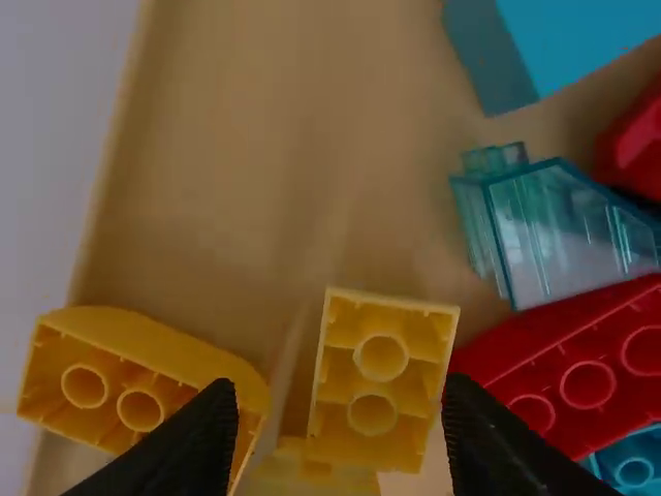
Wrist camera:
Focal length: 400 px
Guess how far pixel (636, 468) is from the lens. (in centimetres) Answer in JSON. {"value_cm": 11}
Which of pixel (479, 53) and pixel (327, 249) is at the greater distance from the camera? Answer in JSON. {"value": "pixel (327, 249)"}
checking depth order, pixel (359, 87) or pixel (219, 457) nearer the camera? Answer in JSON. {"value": "pixel (219, 457)"}
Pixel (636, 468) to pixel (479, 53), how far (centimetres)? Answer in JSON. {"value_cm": 12}
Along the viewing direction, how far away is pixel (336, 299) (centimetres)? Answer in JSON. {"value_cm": 10}
